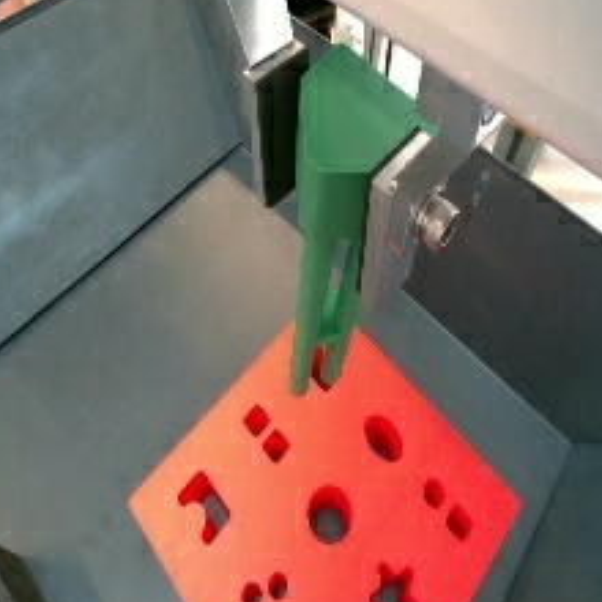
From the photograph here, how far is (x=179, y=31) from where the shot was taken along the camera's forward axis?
54.0cm

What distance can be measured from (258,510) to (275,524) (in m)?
0.016

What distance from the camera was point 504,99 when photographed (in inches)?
2.73

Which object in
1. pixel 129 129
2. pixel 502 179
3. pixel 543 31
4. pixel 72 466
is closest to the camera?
pixel 543 31

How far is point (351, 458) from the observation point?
1.186 ft

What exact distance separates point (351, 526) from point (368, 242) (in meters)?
0.255

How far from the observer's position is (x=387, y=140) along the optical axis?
126 millimetres

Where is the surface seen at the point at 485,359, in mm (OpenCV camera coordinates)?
(198, 47, 451)

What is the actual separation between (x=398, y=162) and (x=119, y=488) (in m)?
0.380

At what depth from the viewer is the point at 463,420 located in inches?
16.82

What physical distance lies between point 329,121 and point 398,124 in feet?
0.068

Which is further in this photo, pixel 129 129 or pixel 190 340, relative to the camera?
pixel 129 129

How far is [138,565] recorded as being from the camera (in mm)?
371

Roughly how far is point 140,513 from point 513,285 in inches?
14.02

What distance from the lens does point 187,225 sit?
21.27 inches

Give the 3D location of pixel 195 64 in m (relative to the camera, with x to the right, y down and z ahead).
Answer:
(-0.136, -0.229, 0.556)

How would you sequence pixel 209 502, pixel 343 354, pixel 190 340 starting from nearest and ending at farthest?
1. pixel 343 354
2. pixel 209 502
3. pixel 190 340

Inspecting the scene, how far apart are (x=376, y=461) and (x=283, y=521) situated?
86 mm

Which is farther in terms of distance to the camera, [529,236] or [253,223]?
[253,223]

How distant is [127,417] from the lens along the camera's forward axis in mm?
431

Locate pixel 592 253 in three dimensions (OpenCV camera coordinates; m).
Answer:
(0.229, -0.028, 0.328)

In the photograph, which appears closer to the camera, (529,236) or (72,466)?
(529,236)

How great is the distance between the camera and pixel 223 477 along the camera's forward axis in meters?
0.355
